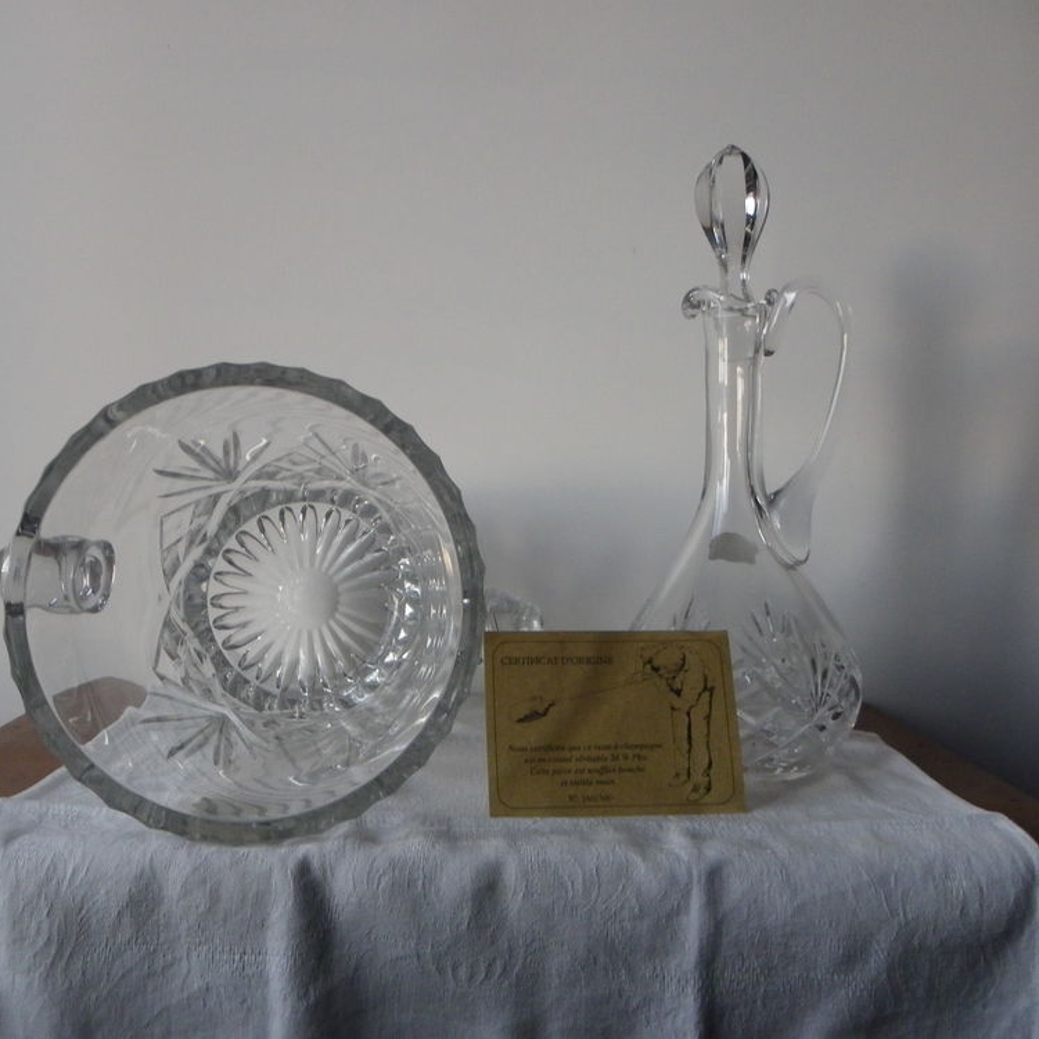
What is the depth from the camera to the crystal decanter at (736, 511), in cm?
55.5
